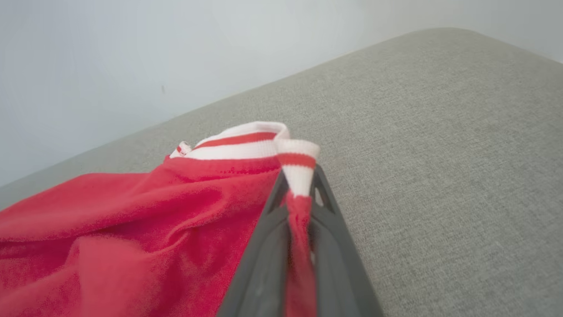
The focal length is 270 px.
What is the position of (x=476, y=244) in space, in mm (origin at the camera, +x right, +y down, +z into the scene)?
(100, 44, 128)

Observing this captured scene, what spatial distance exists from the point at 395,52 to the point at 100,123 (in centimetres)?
53.9

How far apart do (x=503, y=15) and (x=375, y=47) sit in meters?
0.35

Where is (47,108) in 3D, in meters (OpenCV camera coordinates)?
(-0.422, -0.090, 0.525)

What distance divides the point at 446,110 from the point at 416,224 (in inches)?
4.55

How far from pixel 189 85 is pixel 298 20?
0.753 ft

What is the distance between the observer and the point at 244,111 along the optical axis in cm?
31.8

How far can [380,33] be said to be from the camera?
0.50 m

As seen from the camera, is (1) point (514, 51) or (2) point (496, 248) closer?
(2) point (496, 248)

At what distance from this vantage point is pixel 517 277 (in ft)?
0.36

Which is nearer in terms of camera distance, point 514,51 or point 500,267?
point 500,267

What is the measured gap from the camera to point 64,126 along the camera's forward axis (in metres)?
0.55

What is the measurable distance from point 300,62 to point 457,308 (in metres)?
0.48

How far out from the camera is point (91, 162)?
361mm

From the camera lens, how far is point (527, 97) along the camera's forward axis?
0.634 feet

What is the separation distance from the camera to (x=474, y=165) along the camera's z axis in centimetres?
16.1

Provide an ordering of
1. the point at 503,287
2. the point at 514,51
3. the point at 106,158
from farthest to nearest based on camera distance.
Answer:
the point at 106,158 → the point at 514,51 → the point at 503,287

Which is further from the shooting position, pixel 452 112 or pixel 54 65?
pixel 54 65

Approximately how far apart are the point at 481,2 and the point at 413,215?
21.83 inches

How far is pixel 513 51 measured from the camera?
25.4cm

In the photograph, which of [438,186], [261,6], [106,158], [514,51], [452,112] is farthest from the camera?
[261,6]

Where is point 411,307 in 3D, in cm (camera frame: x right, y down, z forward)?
(6.1, 7.0, 11.9)

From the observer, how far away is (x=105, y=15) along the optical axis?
17.81 inches
